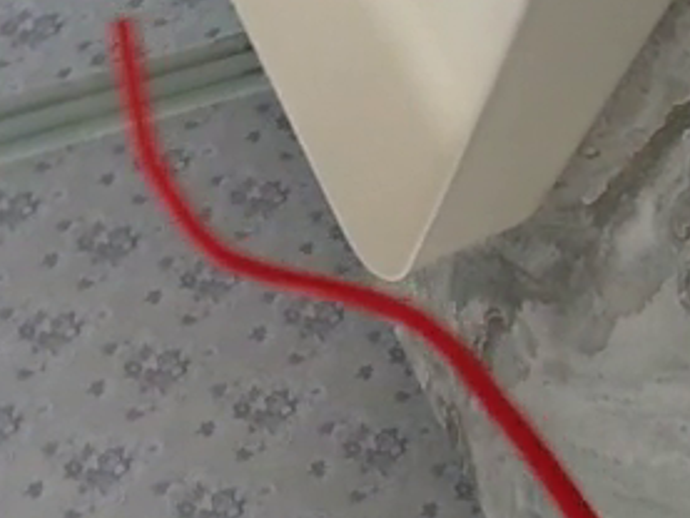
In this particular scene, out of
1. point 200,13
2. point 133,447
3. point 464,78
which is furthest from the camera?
point 200,13

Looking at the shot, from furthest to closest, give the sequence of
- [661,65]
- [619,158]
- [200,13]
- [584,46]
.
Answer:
[200,13]
[619,158]
[661,65]
[584,46]

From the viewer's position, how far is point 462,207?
0.38 meters

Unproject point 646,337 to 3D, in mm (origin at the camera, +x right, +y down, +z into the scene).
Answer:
(123, 33, 406)

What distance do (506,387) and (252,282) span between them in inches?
11.10

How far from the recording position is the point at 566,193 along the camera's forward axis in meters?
0.43

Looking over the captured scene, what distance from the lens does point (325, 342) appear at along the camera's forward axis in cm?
75.0

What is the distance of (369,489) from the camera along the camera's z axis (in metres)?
0.70

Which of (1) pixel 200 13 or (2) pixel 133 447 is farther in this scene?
(1) pixel 200 13

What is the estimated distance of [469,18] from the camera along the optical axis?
45.9cm

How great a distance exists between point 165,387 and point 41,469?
0.11m

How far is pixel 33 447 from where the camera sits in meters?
0.68

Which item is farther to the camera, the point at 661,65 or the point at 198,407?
the point at 198,407

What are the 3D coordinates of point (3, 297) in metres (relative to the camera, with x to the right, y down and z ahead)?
(-0.263, 0.030, 0.734)

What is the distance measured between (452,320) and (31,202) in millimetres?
379

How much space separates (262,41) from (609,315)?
0.22m

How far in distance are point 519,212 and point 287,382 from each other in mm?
347

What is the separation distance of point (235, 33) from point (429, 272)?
0.35 m

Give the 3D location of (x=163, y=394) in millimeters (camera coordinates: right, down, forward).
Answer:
(-136, 101, 712)

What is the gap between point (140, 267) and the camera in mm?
762

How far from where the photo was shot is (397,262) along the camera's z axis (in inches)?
17.40

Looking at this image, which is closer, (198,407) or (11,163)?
(198,407)

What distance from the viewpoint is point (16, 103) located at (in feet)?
2.59
